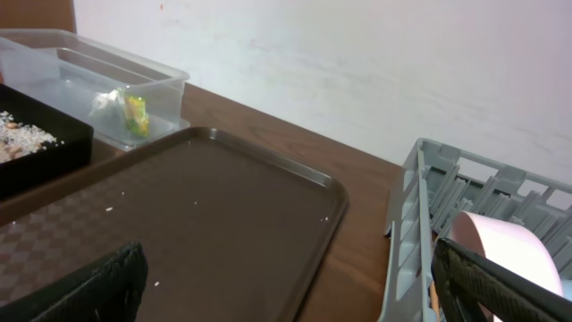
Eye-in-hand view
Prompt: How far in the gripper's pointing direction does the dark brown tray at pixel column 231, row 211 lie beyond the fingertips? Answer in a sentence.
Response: Ignoring sideways offset, the dark brown tray at pixel column 231, row 211 is ahead of the fingertips along the gripper's pointing direction by 233 millimeters.

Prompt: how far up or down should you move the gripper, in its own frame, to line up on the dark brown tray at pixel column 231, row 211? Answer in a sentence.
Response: The TCP, moving up or down in the gripper frame to center on the dark brown tray at pixel column 231, row 211, needs to go 140 millimeters down.

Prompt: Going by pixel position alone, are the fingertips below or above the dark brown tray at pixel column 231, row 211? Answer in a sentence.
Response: The fingertips appear below the dark brown tray at pixel column 231, row 211 in the photo.

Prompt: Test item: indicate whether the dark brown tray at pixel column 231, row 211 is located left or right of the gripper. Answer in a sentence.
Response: Relative to the end effector, the dark brown tray at pixel column 231, row 211 falls on the left.

